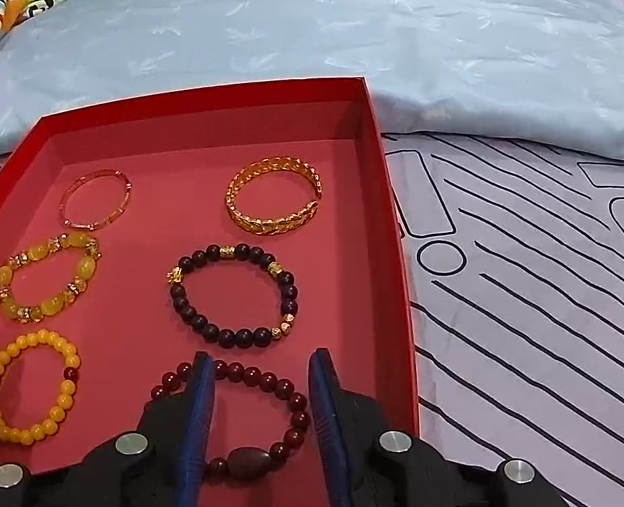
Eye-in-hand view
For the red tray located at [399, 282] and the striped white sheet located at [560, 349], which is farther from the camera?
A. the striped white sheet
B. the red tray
A
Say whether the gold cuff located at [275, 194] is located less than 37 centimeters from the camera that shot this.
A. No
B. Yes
B
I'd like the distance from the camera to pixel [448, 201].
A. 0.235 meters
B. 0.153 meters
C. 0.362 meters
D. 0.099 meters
A
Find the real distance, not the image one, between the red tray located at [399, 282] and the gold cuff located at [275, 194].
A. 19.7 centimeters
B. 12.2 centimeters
B
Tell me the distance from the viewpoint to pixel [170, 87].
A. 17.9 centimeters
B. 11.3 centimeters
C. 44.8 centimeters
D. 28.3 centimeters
D
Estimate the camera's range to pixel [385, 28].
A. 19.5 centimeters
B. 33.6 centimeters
B
